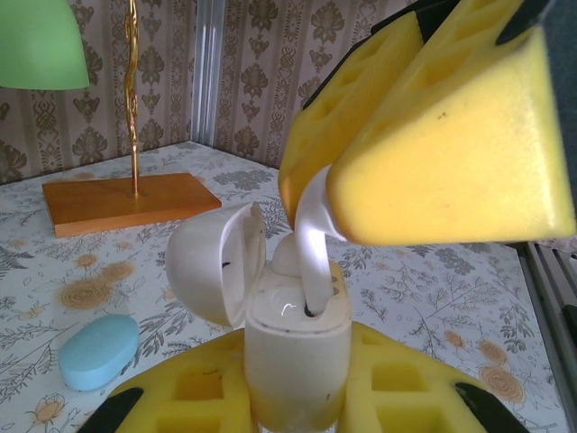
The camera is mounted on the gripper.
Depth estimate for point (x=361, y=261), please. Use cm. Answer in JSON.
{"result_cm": 47.7}
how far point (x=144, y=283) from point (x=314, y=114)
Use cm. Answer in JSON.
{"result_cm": 32.6}
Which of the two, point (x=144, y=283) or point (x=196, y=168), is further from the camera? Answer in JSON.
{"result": "point (x=196, y=168)"}
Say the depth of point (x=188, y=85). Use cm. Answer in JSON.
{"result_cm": 78.0}
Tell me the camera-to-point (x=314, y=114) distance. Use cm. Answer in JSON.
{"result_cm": 9.2}
